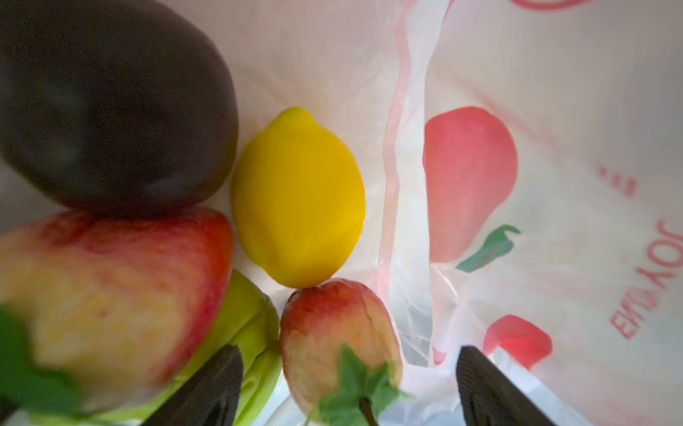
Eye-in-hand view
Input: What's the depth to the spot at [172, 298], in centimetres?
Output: around 7.3 centimetres
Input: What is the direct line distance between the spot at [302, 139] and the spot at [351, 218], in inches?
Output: around 1.6 inches
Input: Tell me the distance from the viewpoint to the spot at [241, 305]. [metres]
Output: around 0.112 metres
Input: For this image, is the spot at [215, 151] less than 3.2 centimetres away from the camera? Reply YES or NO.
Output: NO
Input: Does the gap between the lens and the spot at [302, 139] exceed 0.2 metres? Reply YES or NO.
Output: NO
